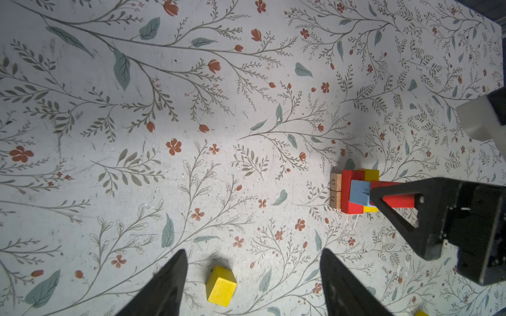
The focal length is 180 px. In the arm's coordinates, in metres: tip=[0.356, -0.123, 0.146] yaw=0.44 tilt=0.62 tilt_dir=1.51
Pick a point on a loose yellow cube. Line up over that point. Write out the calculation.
Loose yellow cube: at (221, 286)
Where the gripper would land: (216, 209)
Offset right in the image ≈ 0.003 m
Offset up in the image ≈ -0.073 m
Image right, in the arm's axes = (cos(yaw), sin(yaw)) = (cos(0.44), sin(0.44)) = (0.905, 0.426)
Image up, in the arm's axes = (-sin(yaw), cos(yaw)) = (-0.426, 0.905)
Move = offset right * image right + offset up * image up = 0.003 * (0.905, 0.426) + (-0.073) * (-0.426, 0.905) = (0.034, -0.065) m
New position = tip + move = (0.356, -0.123) + (0.034, -0.065) = (0.390, -0.188) m
Distance to move = sqrt(0.034^2 + (-0.065)^2) = 0.073 m
Lined up before moving (within 0.02 m)? 0.073 >= 0.02, so no
